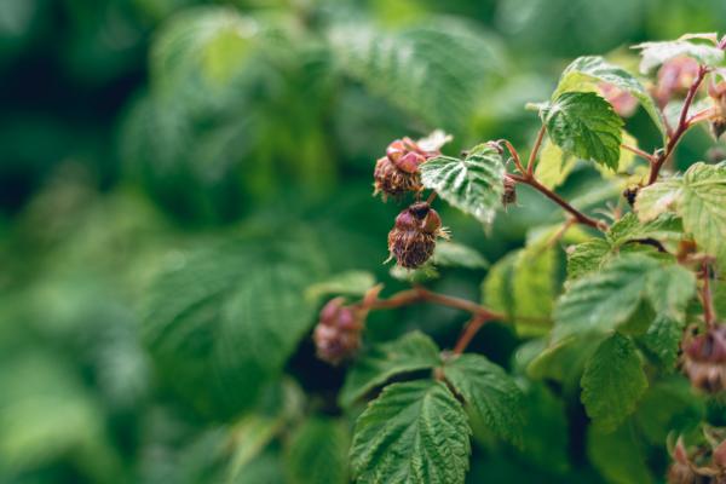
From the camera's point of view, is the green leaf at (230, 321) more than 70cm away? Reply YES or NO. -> NO
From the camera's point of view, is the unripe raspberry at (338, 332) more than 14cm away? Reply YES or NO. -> YES
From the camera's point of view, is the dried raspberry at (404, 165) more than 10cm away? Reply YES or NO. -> YES
